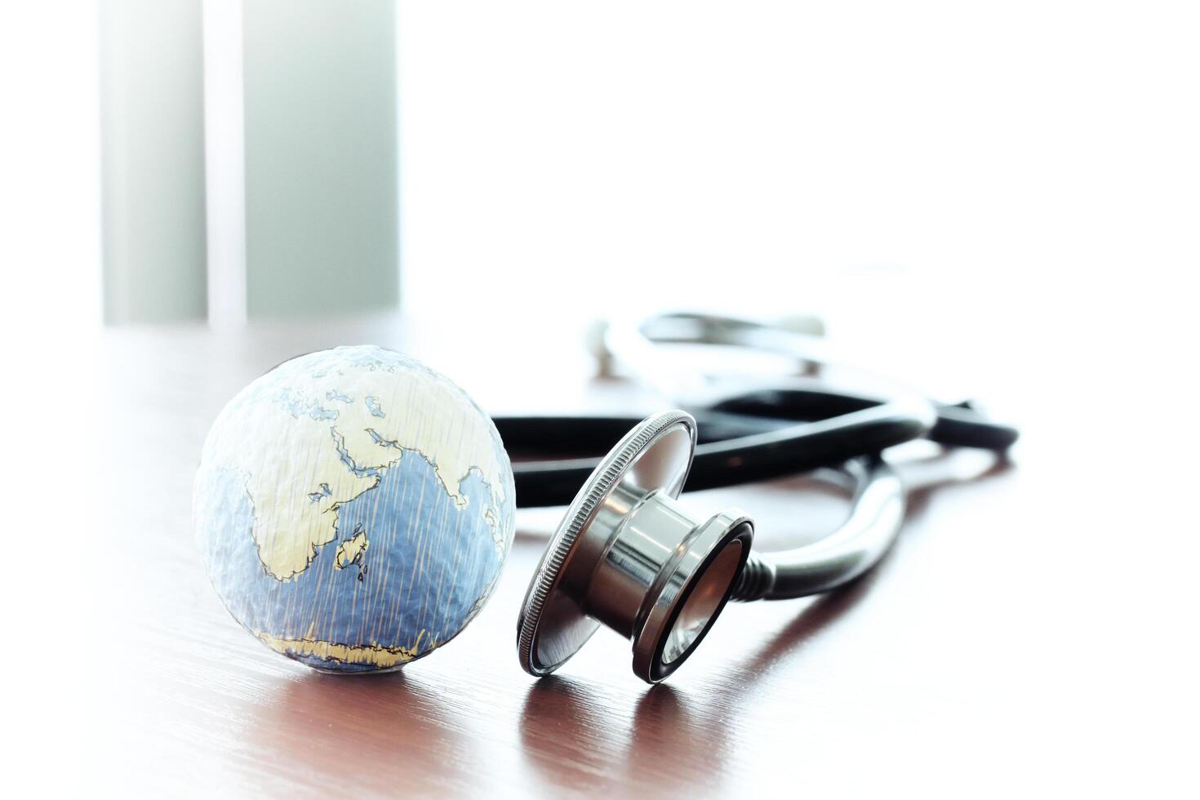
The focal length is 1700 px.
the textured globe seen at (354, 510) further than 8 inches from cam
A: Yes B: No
A
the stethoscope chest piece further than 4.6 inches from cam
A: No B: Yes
B
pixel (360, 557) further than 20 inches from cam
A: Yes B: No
B
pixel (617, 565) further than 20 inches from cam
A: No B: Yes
A
